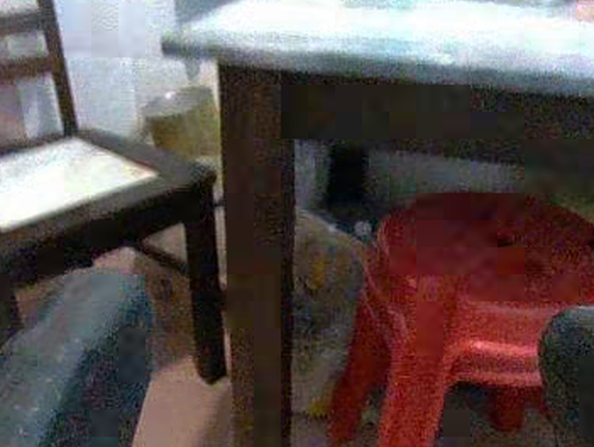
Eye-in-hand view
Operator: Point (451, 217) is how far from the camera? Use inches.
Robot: 33.8 inches
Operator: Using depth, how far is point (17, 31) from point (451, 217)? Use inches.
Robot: 30.7 inches
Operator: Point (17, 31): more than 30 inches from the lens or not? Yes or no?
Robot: yes
